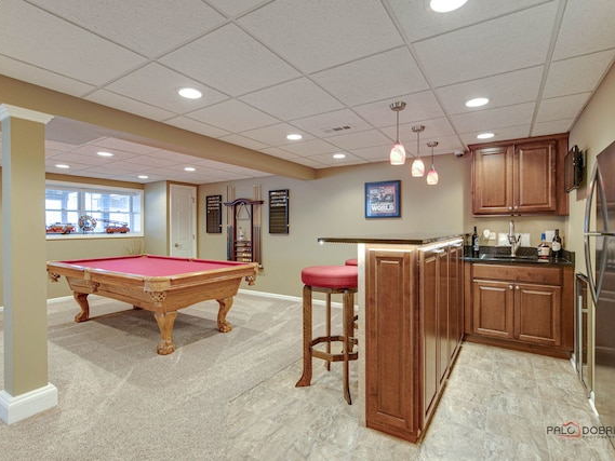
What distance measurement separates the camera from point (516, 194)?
388 centimetres

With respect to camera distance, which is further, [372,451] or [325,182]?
[325,182]

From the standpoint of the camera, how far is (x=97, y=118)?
2.68 metres

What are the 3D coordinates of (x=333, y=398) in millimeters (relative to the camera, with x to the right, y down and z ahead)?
(199, 1292, 2566)

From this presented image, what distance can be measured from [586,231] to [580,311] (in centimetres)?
83

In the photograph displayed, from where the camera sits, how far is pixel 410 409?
203cm

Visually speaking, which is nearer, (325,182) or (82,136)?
(82,136)

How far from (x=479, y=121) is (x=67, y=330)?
17.6 ft

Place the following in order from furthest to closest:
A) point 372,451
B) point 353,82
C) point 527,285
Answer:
point 527,285
point 353,82
point 372,451

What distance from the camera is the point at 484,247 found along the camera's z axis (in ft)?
14.1

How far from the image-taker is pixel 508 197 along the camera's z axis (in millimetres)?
3929

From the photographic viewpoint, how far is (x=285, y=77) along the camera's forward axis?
2255 mm

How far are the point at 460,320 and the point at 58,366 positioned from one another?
409cm

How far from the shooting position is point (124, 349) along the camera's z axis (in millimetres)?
3615

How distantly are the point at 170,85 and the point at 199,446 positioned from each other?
238 centimetres

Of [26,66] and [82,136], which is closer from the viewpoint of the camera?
[26,66]

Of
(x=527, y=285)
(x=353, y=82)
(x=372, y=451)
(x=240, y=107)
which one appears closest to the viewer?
(x=372, y=451)

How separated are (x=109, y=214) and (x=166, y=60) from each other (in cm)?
607

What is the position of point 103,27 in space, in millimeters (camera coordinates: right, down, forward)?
(-1027, -1022, 1673)

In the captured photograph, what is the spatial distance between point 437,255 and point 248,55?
180 cm

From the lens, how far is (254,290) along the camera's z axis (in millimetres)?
6504

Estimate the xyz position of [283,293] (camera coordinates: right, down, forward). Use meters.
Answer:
(-0.44, 1.15, 6.15)

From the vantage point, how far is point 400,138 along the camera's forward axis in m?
3.83
